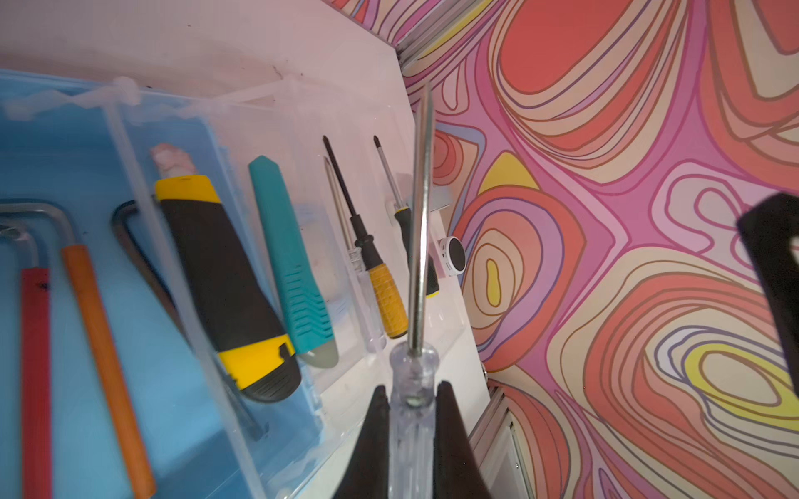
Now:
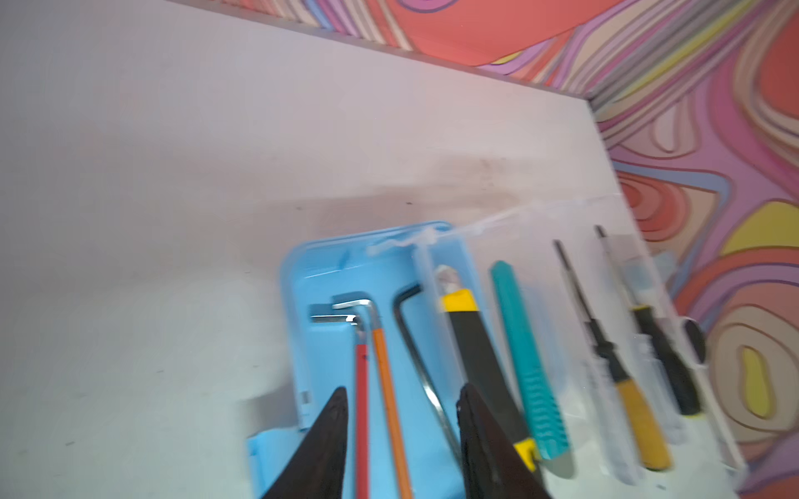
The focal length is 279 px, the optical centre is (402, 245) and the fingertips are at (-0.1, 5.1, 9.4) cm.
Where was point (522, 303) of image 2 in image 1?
[287, 202]
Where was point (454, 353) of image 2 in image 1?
[168, 244]
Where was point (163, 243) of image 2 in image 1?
out of view
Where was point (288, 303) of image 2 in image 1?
out of view
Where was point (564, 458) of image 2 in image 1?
[327, 350]
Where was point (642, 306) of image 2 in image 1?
[403, 208]
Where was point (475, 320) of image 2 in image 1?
[216, 213]
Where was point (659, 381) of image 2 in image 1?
[409, 267]
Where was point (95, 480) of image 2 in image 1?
out of view
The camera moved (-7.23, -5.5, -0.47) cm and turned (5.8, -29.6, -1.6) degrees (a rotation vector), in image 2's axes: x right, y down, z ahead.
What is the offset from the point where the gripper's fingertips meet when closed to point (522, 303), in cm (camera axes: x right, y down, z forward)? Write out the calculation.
In image 1: (287, 202)
Lens distortion: small
Corrected for the turn = (287, 202) rotated by (-5.8, 29.6, 1.6) degrees = (438, 232)
Shift in x = 438 − 522 = -84 px
Pixels from centre = 438 − 402 = 36 px
Depth = (focal length × move right − pixels from centre × move ahead) ÷ shift = (279 × (-7.23) − 36 × (-0.47)) ÷ (-84) = (-2017.17 − (-16.92)) ÷ (-84) = -2000.25 ÷ (-84) = 23.8 cm
Right of the camera ≈ 10.2 cm
Down from the camera ≈ 4.7 cm
From the fingertips = (right, down, depth) − fingertips = (10.2, 4.7, 23.8) − (-0.1, 5.1, 9.4) = (10.3, -0.4, 14.4) cm
Would closing now pinch that exact spot? no
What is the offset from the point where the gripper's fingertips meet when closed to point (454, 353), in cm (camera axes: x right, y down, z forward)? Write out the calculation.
In image 1: (168, 244)
Lens distortion: small
Corrected for the turn = (168, 244) rotated by (-5.8, 29.6, 1.6) degrees = (350, 267)
Shift in x = 350 − 454 = -104 px
Pixels from centre = 350 − 402 = -52 px
Depth = (focal length × move right − pixels from centre × move ahead) ÷ shift = (279 × (-7.23) − (-52) × (-0.47)) ÷ (-104) = (-2017.17 − 24.44) ÷ (-104) = -2041.61 ÷ (-104) = 19.6 cm
Right of the camera ≈ 3.7 cm
Down from the camera ≈ 7.1 cm
From the fingertips = (right, down, depth) − fingertips = (3.7, 7.1, 19.6) − (-0.1, 5.1, 9.4) = (3.8, 2.0, 10.2) cm
Would closing now pinch that exact spot? no
